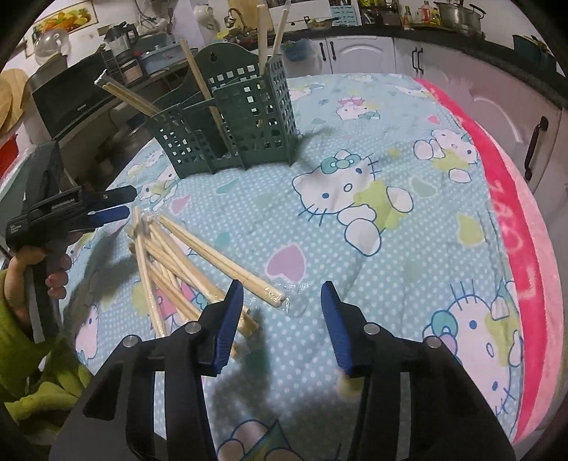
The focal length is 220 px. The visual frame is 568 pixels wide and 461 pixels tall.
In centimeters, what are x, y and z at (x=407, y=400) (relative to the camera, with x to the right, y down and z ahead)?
(7.1, 9.6, 8.1)

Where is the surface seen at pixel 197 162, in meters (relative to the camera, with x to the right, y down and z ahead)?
(-0.114, -0.095, 0.270)

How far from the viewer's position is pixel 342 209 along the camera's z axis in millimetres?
180

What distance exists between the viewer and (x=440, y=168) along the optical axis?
18.2cm

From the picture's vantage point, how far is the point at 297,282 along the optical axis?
0.486ft

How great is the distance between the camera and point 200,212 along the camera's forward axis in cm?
22.5

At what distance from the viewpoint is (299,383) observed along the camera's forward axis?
0.344ft

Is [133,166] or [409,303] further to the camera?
[133,166]

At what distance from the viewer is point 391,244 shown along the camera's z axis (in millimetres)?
148

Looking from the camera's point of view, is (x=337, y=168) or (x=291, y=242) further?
(x=337, y=168)

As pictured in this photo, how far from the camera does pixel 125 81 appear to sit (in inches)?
26.12

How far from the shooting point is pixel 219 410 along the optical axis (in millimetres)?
100

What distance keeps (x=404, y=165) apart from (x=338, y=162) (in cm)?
7.3

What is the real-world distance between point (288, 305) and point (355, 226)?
80 mm

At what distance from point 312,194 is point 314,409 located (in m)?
0.172

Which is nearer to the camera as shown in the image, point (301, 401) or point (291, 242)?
point (301, 401)

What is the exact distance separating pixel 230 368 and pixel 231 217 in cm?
13.5
